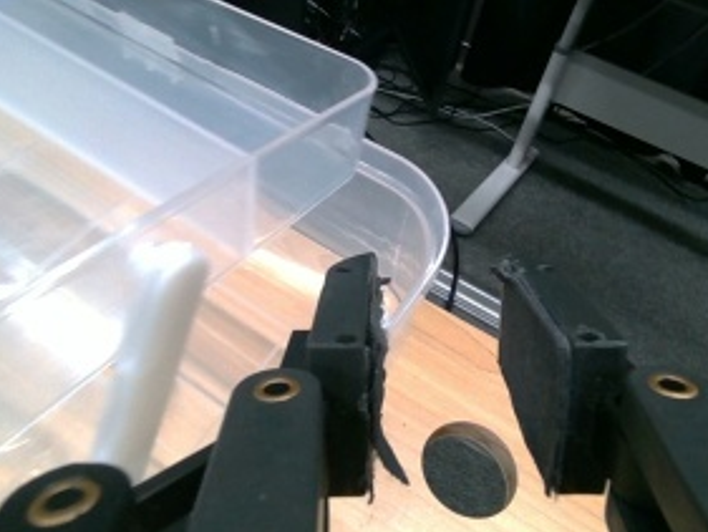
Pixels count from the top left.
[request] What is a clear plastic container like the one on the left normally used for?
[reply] It is normally used for storing and organizing things.
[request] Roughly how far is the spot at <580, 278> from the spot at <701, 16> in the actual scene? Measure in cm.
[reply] ~78 cm
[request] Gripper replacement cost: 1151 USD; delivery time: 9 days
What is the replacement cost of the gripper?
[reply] 1151 USD
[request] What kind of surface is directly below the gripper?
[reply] A light wooden tabletop
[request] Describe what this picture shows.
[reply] A black two-jaw gripper is held open above a light wooden table with a round hole in it, next to clear plastic containers, with a dark carpet, cables and a metal table leg in the background.
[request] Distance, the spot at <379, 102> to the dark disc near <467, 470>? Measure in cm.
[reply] ~162 cm
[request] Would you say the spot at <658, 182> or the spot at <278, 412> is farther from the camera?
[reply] the spot at <658, 182>
